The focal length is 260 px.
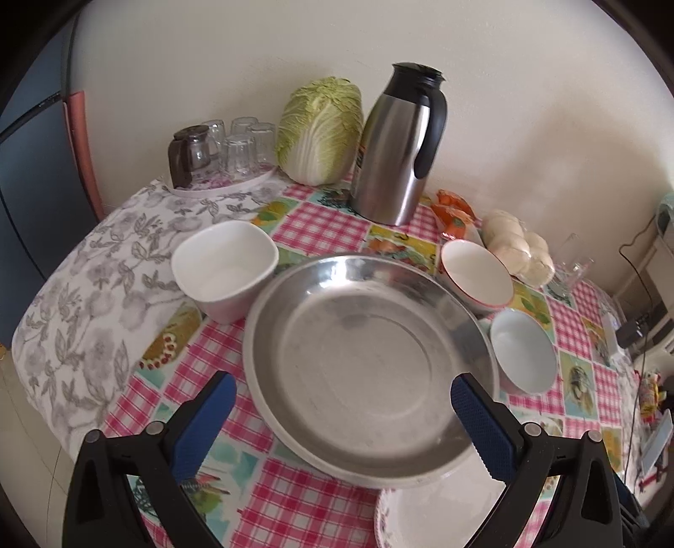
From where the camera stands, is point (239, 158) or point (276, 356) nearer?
point (276, 356)

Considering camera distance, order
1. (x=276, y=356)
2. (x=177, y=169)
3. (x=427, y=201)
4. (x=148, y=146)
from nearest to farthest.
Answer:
1. (x=276, y=356)
2. (x=177, y=169)
3. (x=427, y=201)
4. (x=148, y=146)

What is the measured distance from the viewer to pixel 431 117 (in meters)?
0.250

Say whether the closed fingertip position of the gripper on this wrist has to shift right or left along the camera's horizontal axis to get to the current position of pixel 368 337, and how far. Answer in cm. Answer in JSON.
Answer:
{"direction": "right", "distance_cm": 2.7}

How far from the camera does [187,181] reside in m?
0.402

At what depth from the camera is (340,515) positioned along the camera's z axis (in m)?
0.164

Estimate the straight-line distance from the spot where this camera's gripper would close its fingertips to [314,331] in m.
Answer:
0.114

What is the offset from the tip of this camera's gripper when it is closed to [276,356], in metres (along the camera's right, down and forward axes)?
(-0.056, 0.017, 0.085)

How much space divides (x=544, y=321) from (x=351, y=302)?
345mm

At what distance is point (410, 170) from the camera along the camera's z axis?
0.355m

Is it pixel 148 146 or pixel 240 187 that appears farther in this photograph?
pixel 148 146

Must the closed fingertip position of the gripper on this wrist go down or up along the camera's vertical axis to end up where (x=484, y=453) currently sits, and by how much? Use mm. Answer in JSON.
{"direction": "down", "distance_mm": 22}

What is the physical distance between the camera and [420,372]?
23.7 centimetres

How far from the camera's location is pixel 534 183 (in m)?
0.434

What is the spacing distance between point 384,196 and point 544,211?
445 millimetres

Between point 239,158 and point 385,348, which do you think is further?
point 239,158

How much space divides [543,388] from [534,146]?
1.634 feet

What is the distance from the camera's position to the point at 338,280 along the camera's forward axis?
0.921ft

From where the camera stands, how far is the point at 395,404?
214 millimetres

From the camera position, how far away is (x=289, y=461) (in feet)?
0.630

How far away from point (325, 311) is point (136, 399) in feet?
0.746

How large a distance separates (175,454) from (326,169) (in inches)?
17.81

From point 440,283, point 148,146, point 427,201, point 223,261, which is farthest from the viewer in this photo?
point 148,146

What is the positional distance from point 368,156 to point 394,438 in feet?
1.239

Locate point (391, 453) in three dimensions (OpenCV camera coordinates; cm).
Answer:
(4.1, 12.7, 18.1)

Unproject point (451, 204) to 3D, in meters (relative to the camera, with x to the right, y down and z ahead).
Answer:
(0.215, -0.182, 0.452)

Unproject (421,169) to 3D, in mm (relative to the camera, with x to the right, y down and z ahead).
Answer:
(106, -168, 301)
